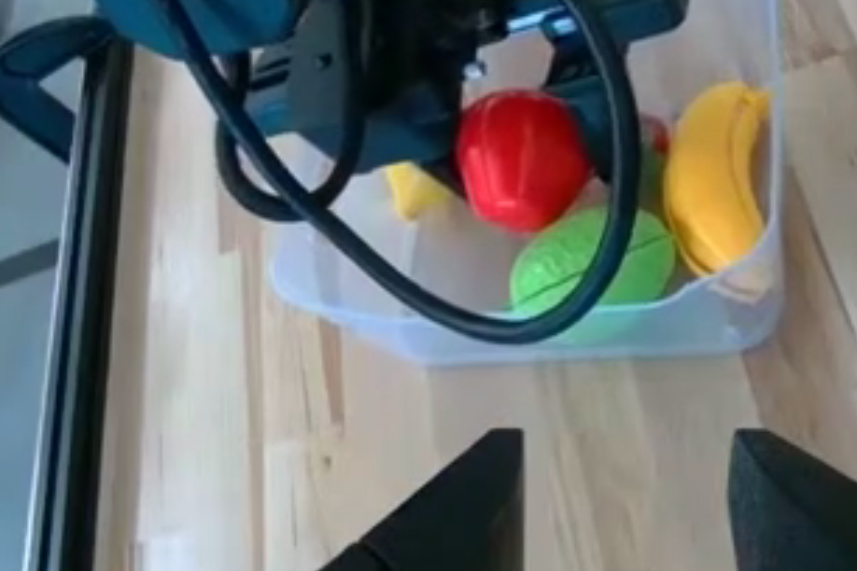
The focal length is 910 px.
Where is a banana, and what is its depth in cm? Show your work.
Position in the image: (712, 216)
Opposite edges: (664, 176), (751, 180)
Apparent size = √((751 − 664)² + (180 − 176)²) = 87 px
Physical size ≈ 3.2 cm
Distance = focal length × physical size / apparent size = 910 × 3.2 / 87 = 33.5 cm
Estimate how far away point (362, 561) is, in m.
0.07
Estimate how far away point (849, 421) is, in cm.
32.8
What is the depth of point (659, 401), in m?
0.35
